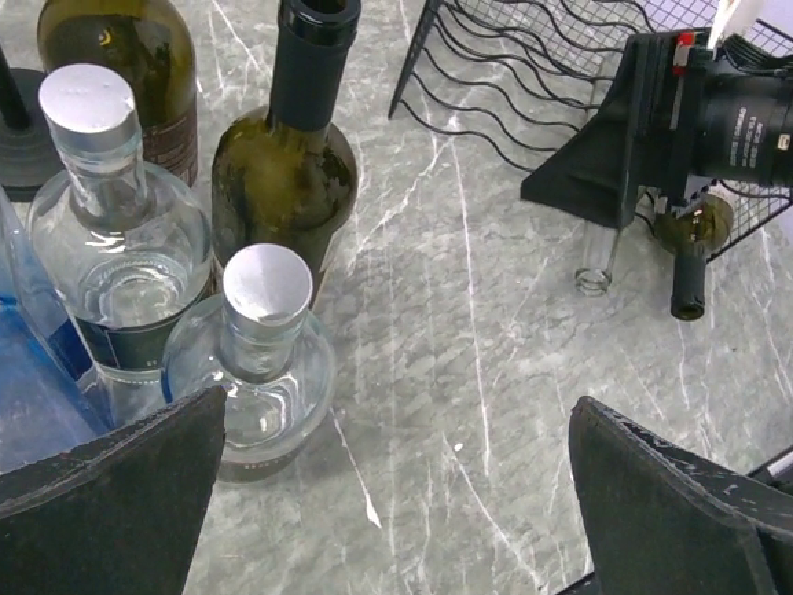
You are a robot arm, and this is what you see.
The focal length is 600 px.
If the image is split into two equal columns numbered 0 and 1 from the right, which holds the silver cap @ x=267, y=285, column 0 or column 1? column 1
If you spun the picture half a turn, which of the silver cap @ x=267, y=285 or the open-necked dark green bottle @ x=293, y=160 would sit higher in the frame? the silver cap
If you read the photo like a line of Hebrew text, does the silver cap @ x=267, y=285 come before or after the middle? after
